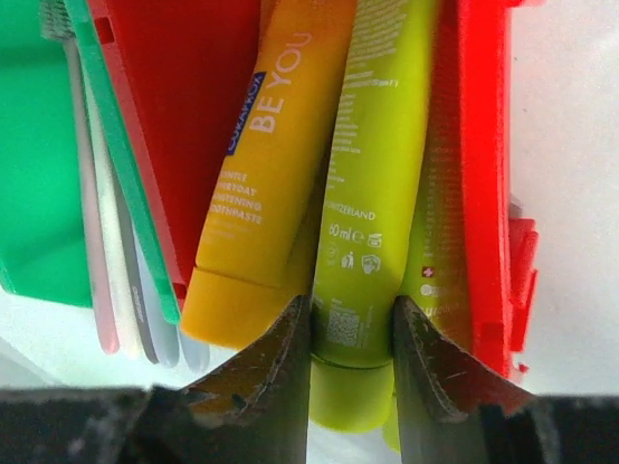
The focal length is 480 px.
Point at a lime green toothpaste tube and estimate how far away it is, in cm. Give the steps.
Pixel: (377, 157)
Opposite edges: (325, 197), (413, 208)
Span in pixels = √((413 − 325)² + (208 − 197)²) = 89 px
Real span ≈ 2.5 cm
Distance = focal length × real span ÷ span in pixels = 480 × 2.5 ÷ 89 = 13.5 cm
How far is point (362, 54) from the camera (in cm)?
13.8
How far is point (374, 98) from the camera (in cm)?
13.2
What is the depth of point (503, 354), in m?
0.13
